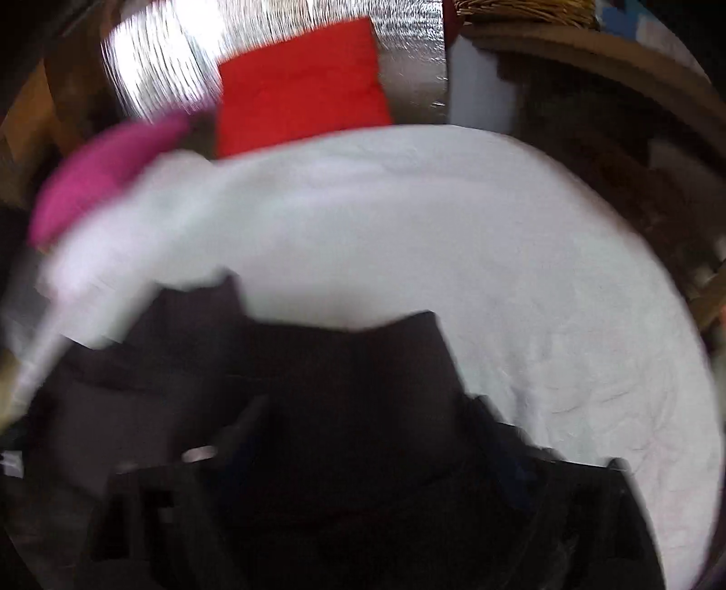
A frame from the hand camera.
Can you tell me whether the surface at [299, 390] or the surface at [468, 182] is closer to the camera?
[A] the surface at [468, 182] [B] the surface at [299, 390]
B
how far is the surface at [438, 189] from the bedspread at [499, 272] in real life
[A] 0.130 m [B] 0.208 m [C] 0.051 m [D] 0.082 m
A
what depth is the surface at [253, 378] at
[A] 0.219 m [B] 0.145 m
B
Do you think the surface at [260, 156] or the bedspread at [499, 272] is closer to the camera?
[A] the surface at [260, 156] [B] the bedspread at [499, 272]
B
How much farther from the viewer is the surface at [212, 168] than the surface at [438, 189]?
[A] 0.131 m [B] 0.223 m
A
What distance separates the surface at [133, 395] from the camera?
[A] 0.146 m [B] 0.312 m
A
